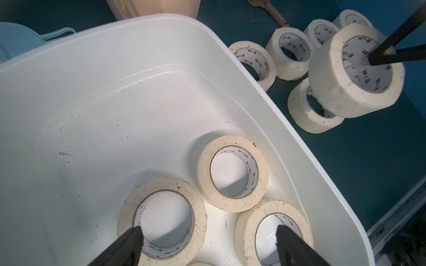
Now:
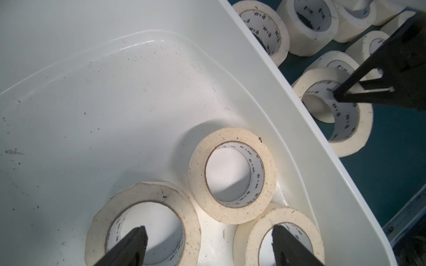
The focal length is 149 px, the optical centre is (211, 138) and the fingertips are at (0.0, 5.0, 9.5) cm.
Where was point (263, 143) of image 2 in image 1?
[256, 147]
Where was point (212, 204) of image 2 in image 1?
[215, 195]
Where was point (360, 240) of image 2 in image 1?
[342, 230]
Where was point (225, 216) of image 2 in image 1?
[227, 205]
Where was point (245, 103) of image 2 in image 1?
[241, 117]
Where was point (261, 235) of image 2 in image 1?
[257, 222]
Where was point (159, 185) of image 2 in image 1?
[174, 178]
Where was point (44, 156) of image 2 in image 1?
[87, 156]
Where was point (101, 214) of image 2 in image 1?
[130, 198]
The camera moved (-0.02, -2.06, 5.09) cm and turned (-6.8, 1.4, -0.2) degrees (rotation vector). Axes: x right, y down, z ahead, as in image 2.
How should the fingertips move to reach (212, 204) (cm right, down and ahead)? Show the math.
Same point in image 1: (215, 195)
Lens distortion: small
With the camera's turn undone = (215, 195) rotated by (6.8, -1.4, 0.2) degrees = (211, 176)
Parallax in y = 176 - 204 = -28 px
Pixels from centre = 176 - 138 = 38 px
Depth = (focal length * move down - pixels from centre * move ahead) / parallax = (149 * (-2.06) - 38 * 5.09) / (-28) = (-306.94 - 193.42) / (-28) = -500.36 / (-28) = 17.9 cm
Right of the camera ~ 0.1 cm
Down from the camera ~ 7.4 cm
From the fingertips = (right, down, depth) - fingertips = (0.1, 7.4, 17.9) - (0.0, 5.0, 9.5) = (0.1, 2.4, 8.4) cm
Is that point where the fingertips would close? no
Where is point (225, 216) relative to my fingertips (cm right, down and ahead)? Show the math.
Same point in image 1: (227, 205)
Lens distortion: small
With the camera's turn undone = (227, 205) rotated by (6.8, -1.4, 0.2) degrees = (223, 185)
Parallax in y = 185 - 216 = -31 px
Pixels from centre = 185 - 138 = 47 px
Depth = (focal length * move down - pixels from centre * move ahead) / parallax = (149 * (-2.06) - 47 * 5.09) / (-31) = (-306.94 - 239.23) / (-31) = -546.17 / (-31) = 17.6 cm
Right of the camera ~ 1.8 cm
Down from the camera ~ 8.6 cm
From the fingertips = (right, down, depth) - fingertips = (1.8, 8.6, 17.6) - (0.0, 5.0, 9.5) = (1.8, 3.6, 8.1) cm
Is that point where the fingertips would close? no
